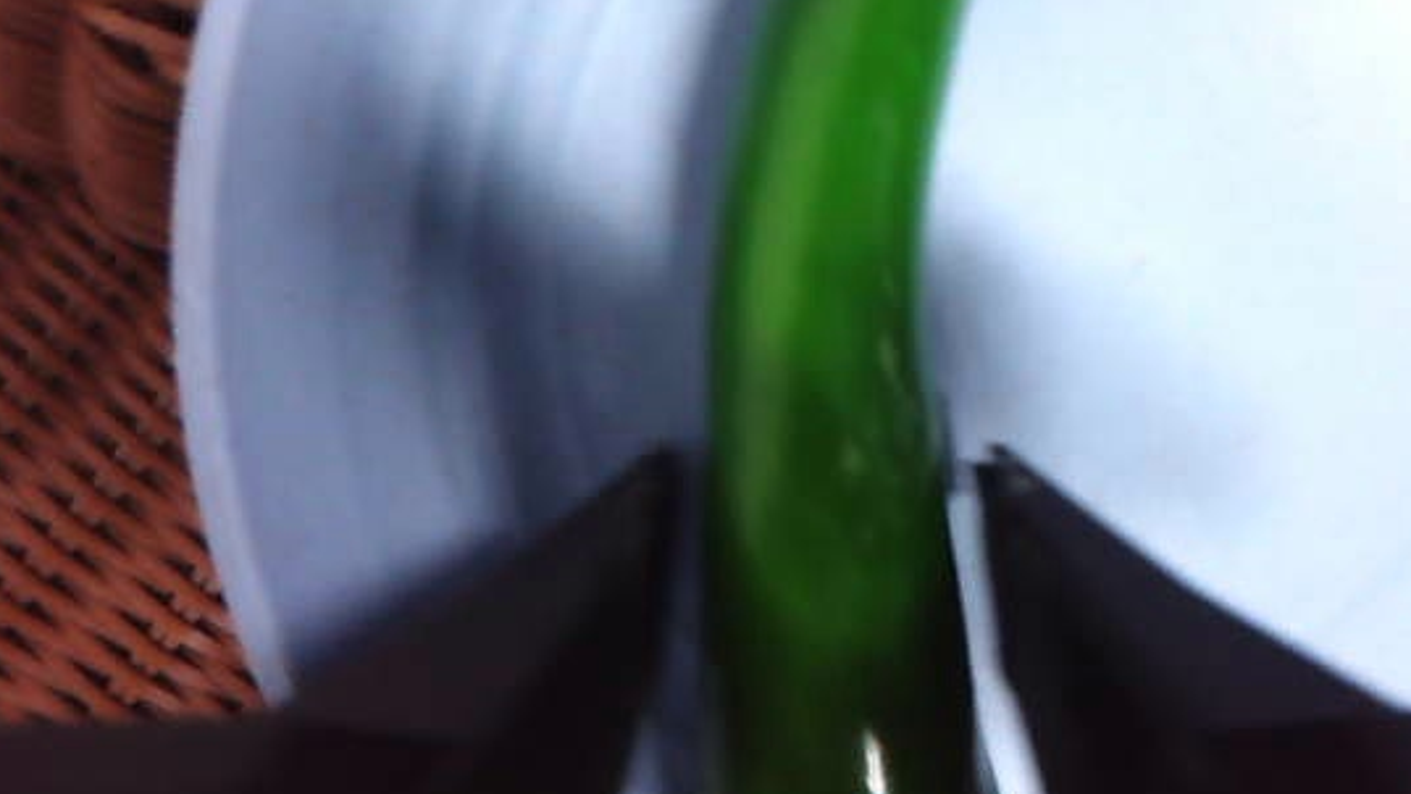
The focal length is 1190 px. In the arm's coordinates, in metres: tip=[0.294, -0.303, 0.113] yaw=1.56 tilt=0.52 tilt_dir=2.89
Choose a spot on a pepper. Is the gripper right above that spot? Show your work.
Pepper: at (836, 379)
Spot straight below the gripper: (828, 487)
Error right in the picture ≈ -0.001 m
Error up in the picture ≈ 0.011 m
Picture right, in the arm's axes = (cos(yaw), sin(yaw)) = (cos(1.56), sin(1.56)) = (0.011, 1.000)
Picture up, in the arm's axes = (-sin(yaw), cos(yaw)) = (-1.000, 0.011)
Move = error right × picture right + error up × picture up = -0.001 × (0.011, 1.000) + 0.011 × (-1.000, 0.011) = (-0.011, -0.001) m
Goal = tip + move = (0.294, -0.303) + (-0.011, -0.001) = (0.283, -0.304) m
Distance to move = √((-0.011)² + (-0.001)²) = 0.011 m
Lined up (within 0.02 m)? 0.011 < 0.02, so yes
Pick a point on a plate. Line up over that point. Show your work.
Plate: at (1286, 272)
Spot straight below the gripper: (828, 487)
Error right in the picture ≈ 0.080 m
Error up in the picture ≈ 0.030 m
Picture right, in the arm's axes = (cos(yaw), sin(yaw)) = (cos(1.56), sin(1.56)) = (0.011, 1.000)
Picture up, in the arm's axes = (-sin(yaw), cos(yaw)) = (-1.000, 0.011)
Move = error right × picture right + error up × picture up = 0.080 × (0.011, 1.000) + 0.030 × (-1.000, 0.011) = (-0.029, 0.080) m
Goal = tip + move = (0.294, -0.303) + (-0.029, 0.080) = (0.265, -0.223) m
Distance to move = √((-0.029)² + 0.080²) = 0.085 m
Lined up before moving (within 0.02 m)? 0.085 ≥ 0.02, so no
